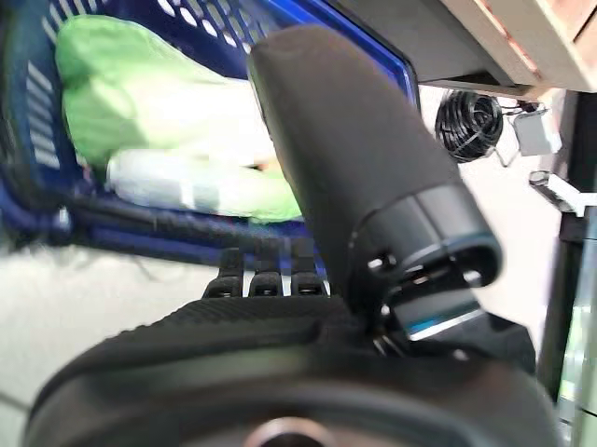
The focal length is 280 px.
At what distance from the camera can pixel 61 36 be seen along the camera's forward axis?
0.892 ft

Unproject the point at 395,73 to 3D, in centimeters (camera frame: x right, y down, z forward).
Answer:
(13.8, -20.1, 38.9)

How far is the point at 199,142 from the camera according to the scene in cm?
39.7

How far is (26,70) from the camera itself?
25.4cm

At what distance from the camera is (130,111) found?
32.7 cm

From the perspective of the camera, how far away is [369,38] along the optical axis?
14.12 inches

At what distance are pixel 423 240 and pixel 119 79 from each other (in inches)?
14.57

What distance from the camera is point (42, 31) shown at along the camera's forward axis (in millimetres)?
256

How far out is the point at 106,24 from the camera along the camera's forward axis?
27.6cm

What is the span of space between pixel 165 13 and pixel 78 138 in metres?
0.178

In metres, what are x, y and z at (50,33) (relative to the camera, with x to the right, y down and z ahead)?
(-0.234, -0.178, 0.266)

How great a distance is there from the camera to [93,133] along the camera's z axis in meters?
0.320

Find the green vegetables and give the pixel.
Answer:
(159, 84)
